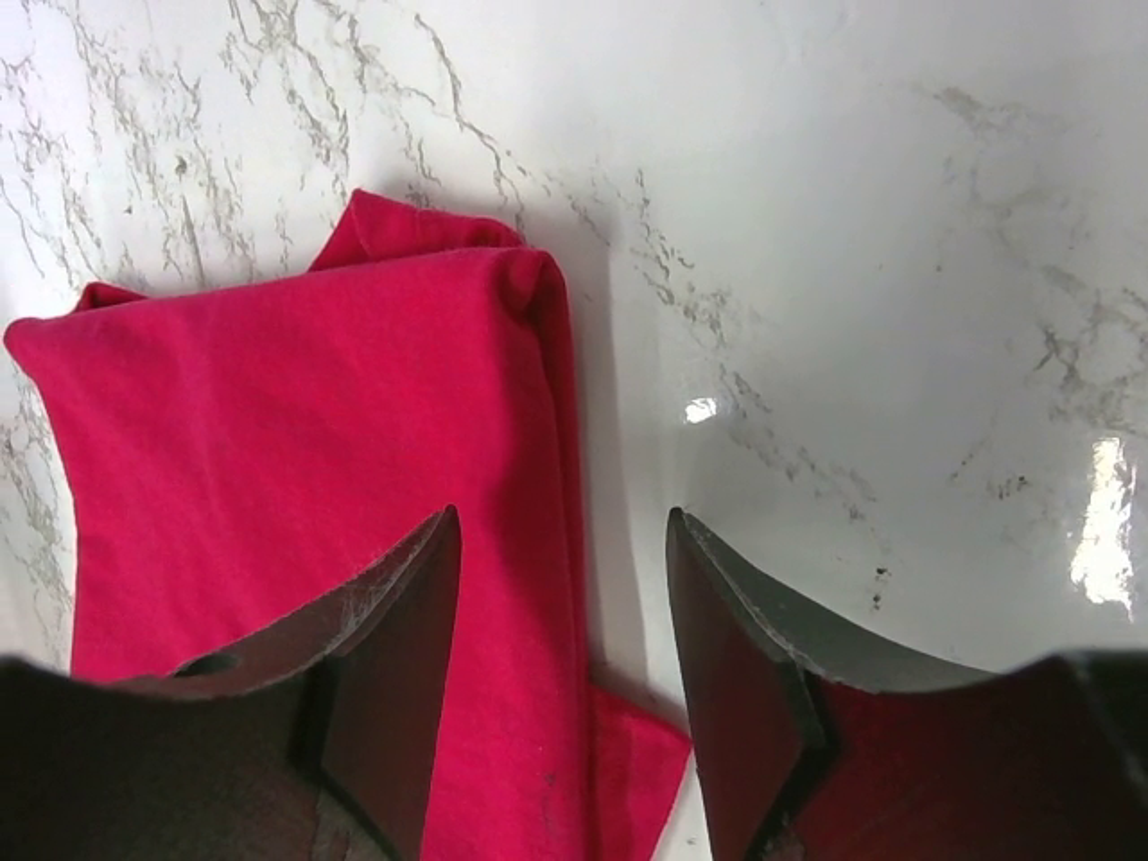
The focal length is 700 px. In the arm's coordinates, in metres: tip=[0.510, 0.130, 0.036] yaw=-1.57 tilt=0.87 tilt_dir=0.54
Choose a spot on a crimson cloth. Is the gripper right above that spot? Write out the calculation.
Crimson cloth: pixel (257, 434)
Going straight down, the gripper lands at: (573, 524)
Gap right in the image ≈ -0.092 m
Gap up in the image ≈ 0.014 m
Image right, in the arm's axes = (cos(yaw), sin(yaw)) = (cos(-1.57), sin(-1.57)) = (0.001, -1.000)
Image up, in the arm's axes = (-sin(yaw), cos(yaw)) = (1.000, 0.001)
Move = gap right · image right + gap up · image up = -0.092 · (0.001, -1.000) + 0.014 · (1.000, 0.001) = (0.014, 0.092) m
Target = tip + move = (0.510, 0.130) + (0.014, 0.092) = (0.524, 0.222) m
Length of the move = √(0.014² + 0.092²) = 0.093 m
Lined up (within 0.02 m)? 0.093 ≥ 0.02, so no
